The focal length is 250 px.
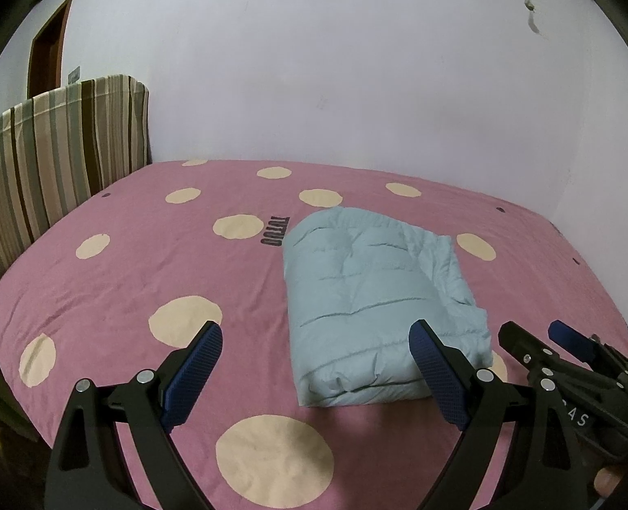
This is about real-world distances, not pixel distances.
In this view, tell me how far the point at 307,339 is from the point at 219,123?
0.900m

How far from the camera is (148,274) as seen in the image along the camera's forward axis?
1.107ft

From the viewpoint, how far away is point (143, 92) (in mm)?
726

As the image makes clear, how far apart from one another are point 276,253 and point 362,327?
239mm

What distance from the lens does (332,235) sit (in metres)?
0.322

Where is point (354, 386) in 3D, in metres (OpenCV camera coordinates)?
(0.032, 0.106, 0.181)

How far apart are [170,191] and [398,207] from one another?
0.629 metres

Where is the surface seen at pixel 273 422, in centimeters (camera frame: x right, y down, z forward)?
(-3.7, 14.9, 18.7)

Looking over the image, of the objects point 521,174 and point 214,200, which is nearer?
point 214,200

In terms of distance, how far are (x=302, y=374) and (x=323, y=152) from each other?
779 mm

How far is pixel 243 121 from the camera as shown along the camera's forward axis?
799 mm

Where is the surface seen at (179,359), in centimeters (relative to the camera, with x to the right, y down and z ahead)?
(-4.8, 3.7, 7.5)

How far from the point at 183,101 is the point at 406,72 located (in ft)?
2.722

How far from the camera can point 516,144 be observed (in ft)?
2.113

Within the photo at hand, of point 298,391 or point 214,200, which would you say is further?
point 214,200

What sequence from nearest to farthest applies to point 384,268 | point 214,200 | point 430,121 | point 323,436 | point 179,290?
point 323,436, point 384,268, point 179,290, point 214,200, point 430,121

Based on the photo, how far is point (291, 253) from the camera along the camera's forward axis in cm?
33.4

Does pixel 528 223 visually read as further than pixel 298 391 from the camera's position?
Yes

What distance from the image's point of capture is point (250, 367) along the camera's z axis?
235 mm

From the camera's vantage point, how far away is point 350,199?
61.0 cm

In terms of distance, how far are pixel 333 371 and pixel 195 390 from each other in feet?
0.423

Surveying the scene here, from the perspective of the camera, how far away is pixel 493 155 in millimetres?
697

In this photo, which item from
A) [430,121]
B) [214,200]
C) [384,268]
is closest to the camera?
[384,268]
